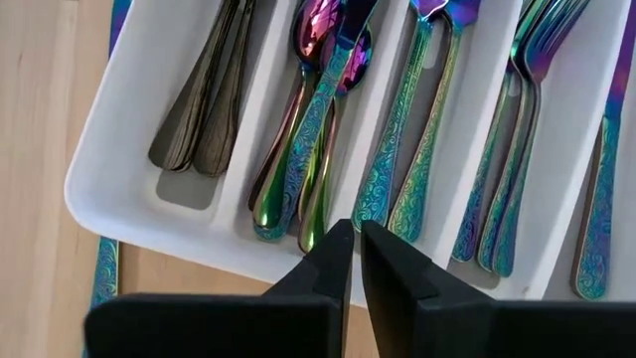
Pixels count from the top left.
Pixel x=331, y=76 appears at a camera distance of 17.4 centimetres.
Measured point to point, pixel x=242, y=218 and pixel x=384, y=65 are 11.5 centimetres apart.
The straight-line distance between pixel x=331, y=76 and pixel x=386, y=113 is 3.9 centimetres.
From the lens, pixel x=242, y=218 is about 17.4 centimetres away.
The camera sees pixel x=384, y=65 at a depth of 17.9 centimetres.
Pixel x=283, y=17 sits 17.4 centimetres from the camera.
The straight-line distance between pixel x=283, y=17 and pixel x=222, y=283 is 15.0 centimetres.
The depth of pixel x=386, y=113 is 18.7 centimetres.
